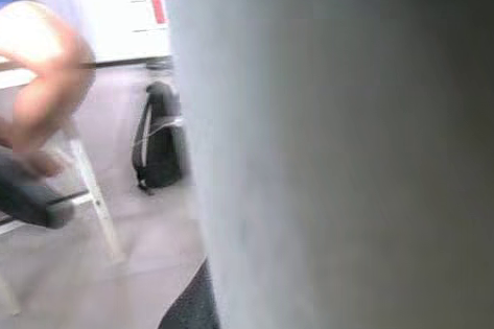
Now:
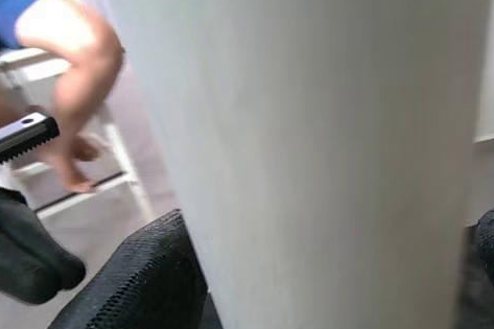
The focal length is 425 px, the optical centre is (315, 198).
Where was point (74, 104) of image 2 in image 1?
[37, 117]
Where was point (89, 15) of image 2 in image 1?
[60, 26]
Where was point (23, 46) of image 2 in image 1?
out of view
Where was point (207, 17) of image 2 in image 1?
out of view
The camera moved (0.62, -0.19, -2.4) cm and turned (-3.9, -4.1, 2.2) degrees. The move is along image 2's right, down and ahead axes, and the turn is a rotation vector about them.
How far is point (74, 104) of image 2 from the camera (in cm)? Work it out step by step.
In image 1: (37, 117)
Lens distortion: small
With the camera's turn undone = (37, 117) rotated by (3.9, 4.1, -2.2) degrees = (72, 101)
Parallax in y = 101 - 104 = -3 px, too small to triangulate
Estimated depth ≈ 96.1 cm
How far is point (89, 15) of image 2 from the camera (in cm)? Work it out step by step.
In image 1: (60, 26)
Lens distortion: small
With the camera's turn undone = (60, 26) rotated by (3.9, 4.1, -2.2) degrees = (86, 8)
Parallax in y = 8 - 15 = -7 px, too small to triangulate
Estimated depth ≈ 89.4 cm
